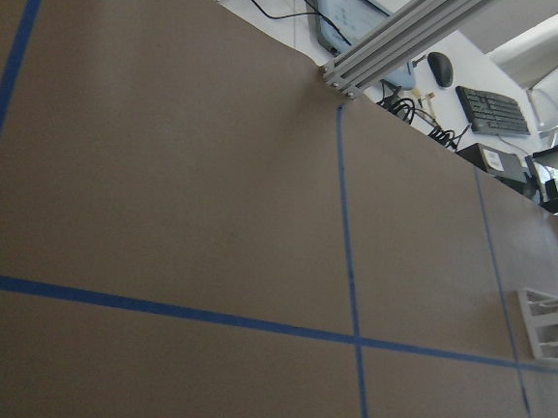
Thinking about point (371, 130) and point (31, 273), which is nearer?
point (31, 273)

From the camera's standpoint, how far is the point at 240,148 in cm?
51.5

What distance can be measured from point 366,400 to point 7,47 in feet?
1.63

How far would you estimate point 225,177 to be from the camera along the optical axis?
48.7 cm

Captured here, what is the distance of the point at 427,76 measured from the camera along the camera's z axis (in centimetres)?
118.5

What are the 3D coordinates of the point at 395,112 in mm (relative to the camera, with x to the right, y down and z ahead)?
(226, -189, 880)

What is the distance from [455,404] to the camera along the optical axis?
607 mm

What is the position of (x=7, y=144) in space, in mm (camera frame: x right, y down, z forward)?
(-214, -51, 354)

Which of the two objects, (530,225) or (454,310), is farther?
(530,225)

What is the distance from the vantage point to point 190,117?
0.48 meters

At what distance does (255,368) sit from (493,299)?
1.734 ft

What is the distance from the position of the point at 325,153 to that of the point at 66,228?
0.35 m

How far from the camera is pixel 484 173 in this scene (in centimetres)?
94.4

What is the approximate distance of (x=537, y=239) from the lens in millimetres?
1007

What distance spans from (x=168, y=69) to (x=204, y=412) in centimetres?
34.5

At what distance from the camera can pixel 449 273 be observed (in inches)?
28.13

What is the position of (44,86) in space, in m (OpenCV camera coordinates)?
(-0.203, -0.106, 0.389)

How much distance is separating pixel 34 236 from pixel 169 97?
7.98 inches

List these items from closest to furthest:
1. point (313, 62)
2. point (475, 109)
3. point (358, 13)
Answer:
point (313, 62)
point (358, 13)
point (475, 109)

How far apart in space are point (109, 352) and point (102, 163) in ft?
0.53

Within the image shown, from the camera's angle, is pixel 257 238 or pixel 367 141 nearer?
pixel 257 238

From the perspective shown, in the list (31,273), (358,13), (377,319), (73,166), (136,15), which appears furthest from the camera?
(358,13)

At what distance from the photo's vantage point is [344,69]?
25.21 inches
